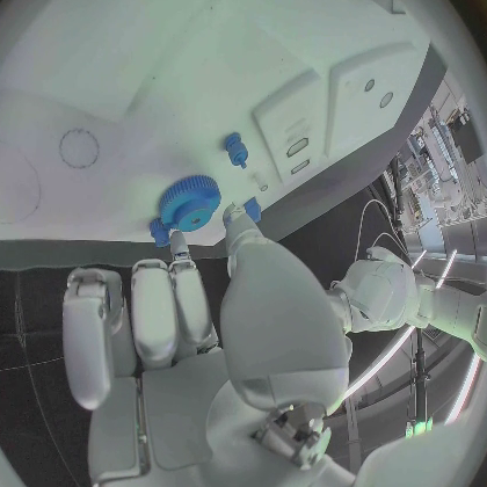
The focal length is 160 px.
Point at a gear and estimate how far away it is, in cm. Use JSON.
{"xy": [190, 201], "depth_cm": 12.8}
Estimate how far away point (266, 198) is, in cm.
22.6
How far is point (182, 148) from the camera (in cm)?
9.5
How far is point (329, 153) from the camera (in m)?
0.152
